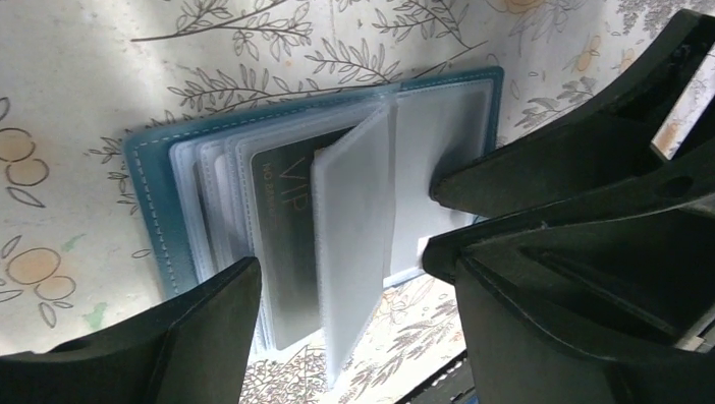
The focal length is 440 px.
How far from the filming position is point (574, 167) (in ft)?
0.594

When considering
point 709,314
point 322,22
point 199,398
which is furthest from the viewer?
point 322,22

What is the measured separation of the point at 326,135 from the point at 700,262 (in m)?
0.122

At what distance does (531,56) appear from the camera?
0.688 ft

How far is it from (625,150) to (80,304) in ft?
0.678

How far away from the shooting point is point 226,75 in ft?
0.444

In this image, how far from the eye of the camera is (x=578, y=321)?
0.088 metres

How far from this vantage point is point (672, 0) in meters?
0.260

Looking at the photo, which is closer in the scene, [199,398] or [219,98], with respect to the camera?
[199,398]

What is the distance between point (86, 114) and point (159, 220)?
39mm

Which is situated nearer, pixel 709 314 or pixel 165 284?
pixel 709 314

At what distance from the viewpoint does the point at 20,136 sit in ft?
0.371

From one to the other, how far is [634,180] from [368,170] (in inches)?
3.54

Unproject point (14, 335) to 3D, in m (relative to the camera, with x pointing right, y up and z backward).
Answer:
(-0.104, -0.040, -0.133)

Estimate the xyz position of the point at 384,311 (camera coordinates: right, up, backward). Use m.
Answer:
(0.014, -0.058, -0.232)

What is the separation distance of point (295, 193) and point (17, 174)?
0.262ft

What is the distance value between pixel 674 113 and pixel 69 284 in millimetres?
399

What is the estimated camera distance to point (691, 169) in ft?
0.370

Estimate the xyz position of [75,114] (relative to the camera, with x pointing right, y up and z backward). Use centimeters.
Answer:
(-7.5, 2.3, -11.8)

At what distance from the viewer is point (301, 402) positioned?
0.226 meters

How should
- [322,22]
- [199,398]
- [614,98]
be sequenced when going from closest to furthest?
[199,398], [322,22], [614,98]

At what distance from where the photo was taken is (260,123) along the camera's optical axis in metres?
0.145

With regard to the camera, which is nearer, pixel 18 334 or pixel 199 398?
pixel 199 398
